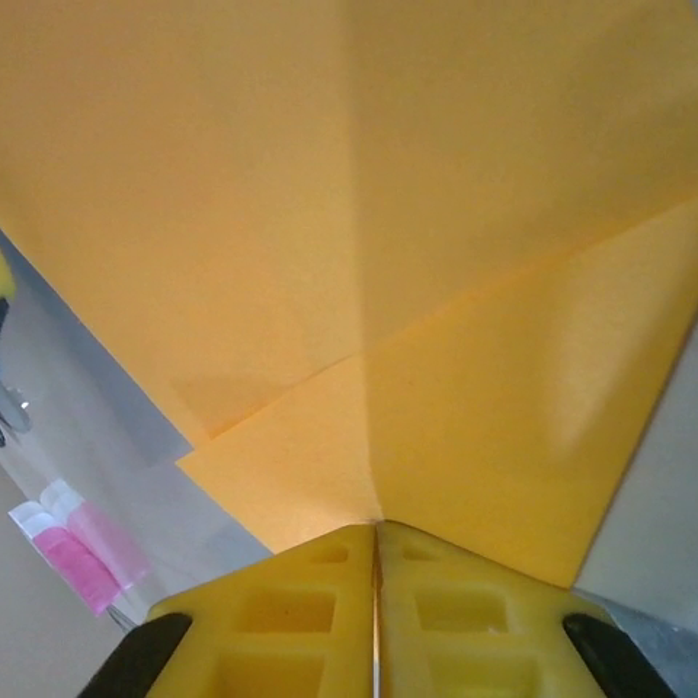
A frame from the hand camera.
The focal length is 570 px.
Figure out the three-component gripper-frame offset to the pink slip seen at (74, 553). Report lengths in millimeters. Positive means right and up and forward. [-229, -262, 245]
how to center the jaws on the paper plane seen at (416, 262)? left or right, up or down, how much
Report lengths in millimeters. Count right and up as positive. [4, 54]
Guess how far the paper plane seen at (416, 262) is from the lens. Report lengths in millimeters. 59
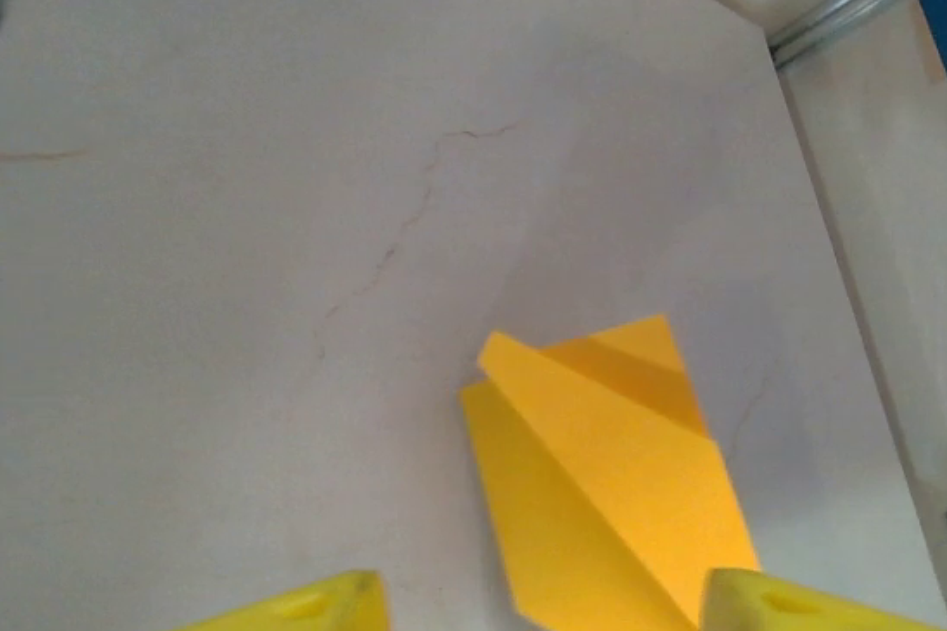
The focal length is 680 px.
Guess how far the paper plane seen at (610, 491) is from the lens. Report lengths in millimeters. 258
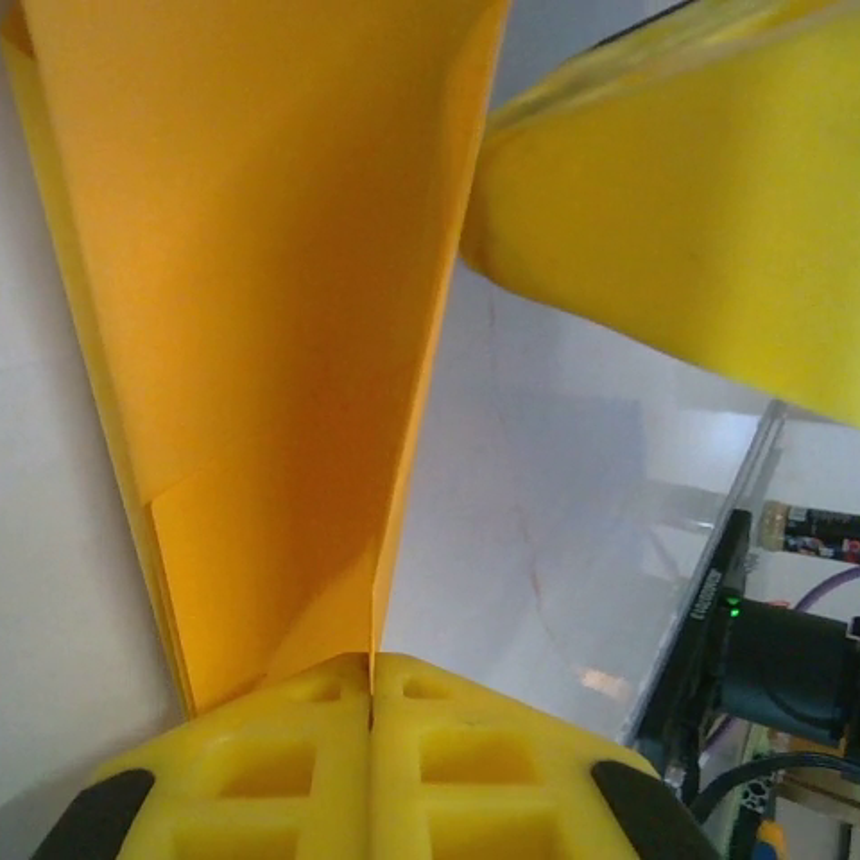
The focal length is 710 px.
Guess how far the paper seen at (273, 323) is from the lens. Report lengths in millimeters. 75
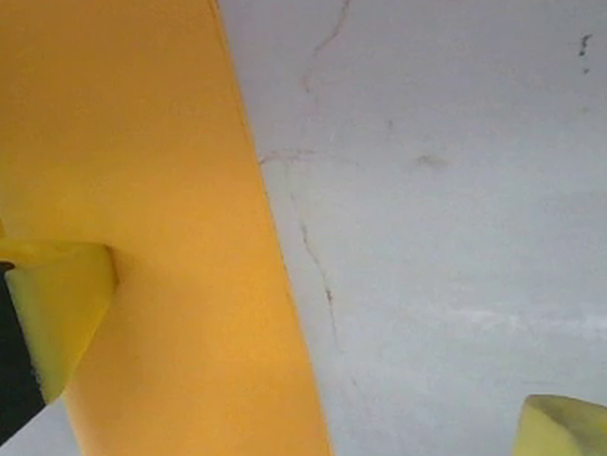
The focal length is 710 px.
Guess how far the paper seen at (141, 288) is from the lens. Report lengths in millimeters. 200
